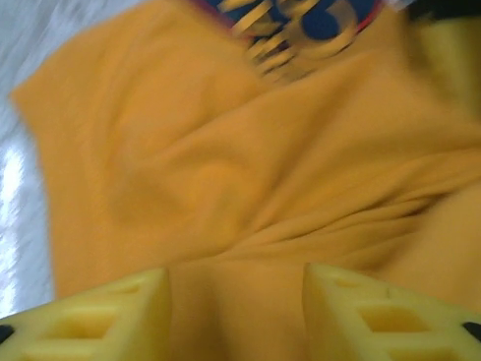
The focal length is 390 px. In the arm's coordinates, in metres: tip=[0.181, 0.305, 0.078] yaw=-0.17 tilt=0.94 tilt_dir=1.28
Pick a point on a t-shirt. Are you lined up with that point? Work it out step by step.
T-shirt: pixel (239, 131)
Spot straight below the gripper: (217, 300)
Gap right in the image ≈ 0.006 m
Gap up in the image ≈ 0.060 m
Image right, in the arm's axes = (cos(yaw), sin(yaw)) = (cos(-0.17), sin(-0.17)) = (0.986, -0.169)
Image up, in the arm's axes = (-sin(yaw), cos(yaw)) = (0.169, 0.986)
Move = gap right · image right + gap up · image up = 0.006 · (0.986, -0.169) + 0.060 · (0.169, 0.986) = (0.016, 0.058) m
Goal = tip + move = (0.181, 0.305) + (0.016, 0.058) = (0.197, 0.363) m
Length of the move = √(0.016² + 0.058²) = 0.060 m
Lined up (within 0.02 m)? 0.060 ≥ 0.02, so no
